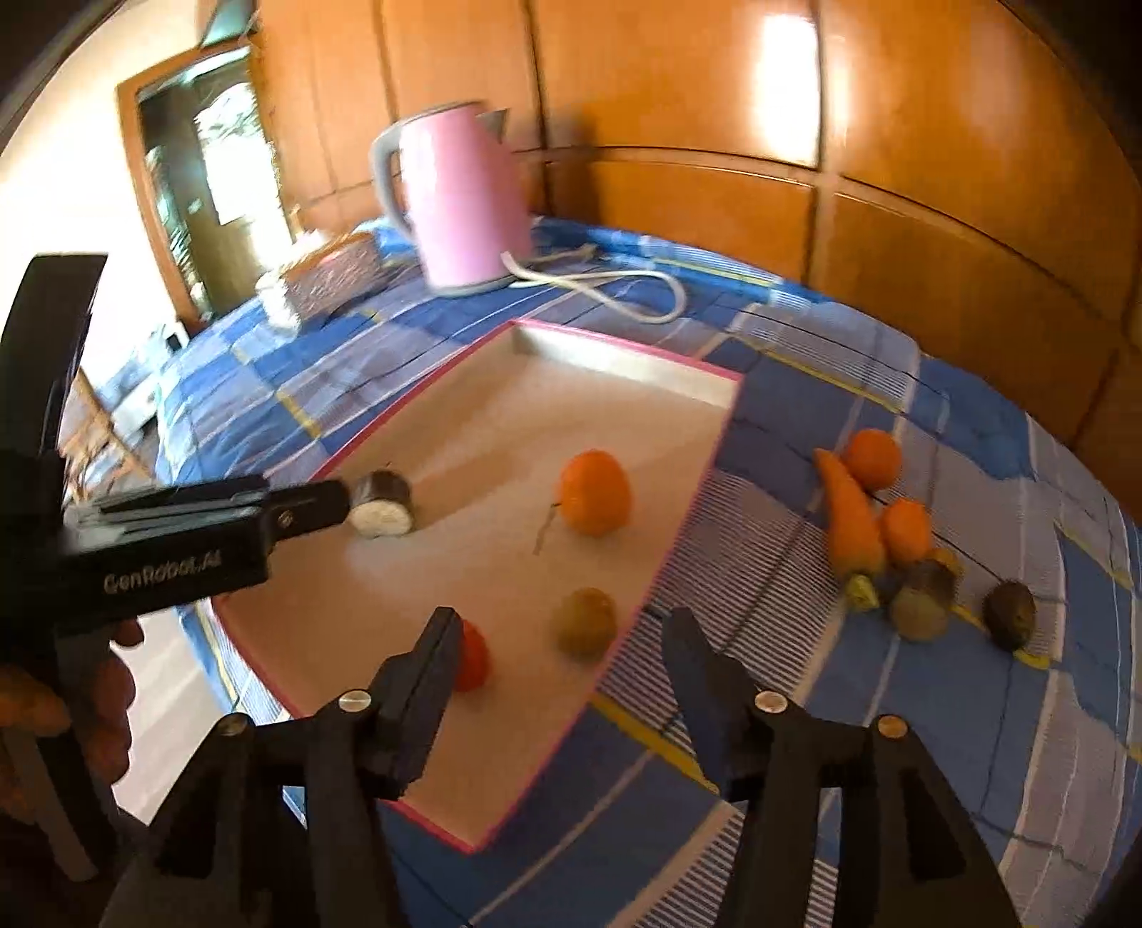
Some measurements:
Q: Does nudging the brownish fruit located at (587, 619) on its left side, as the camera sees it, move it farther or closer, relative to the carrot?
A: closer
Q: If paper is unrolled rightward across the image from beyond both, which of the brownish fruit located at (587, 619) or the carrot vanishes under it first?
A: the brownish fruit
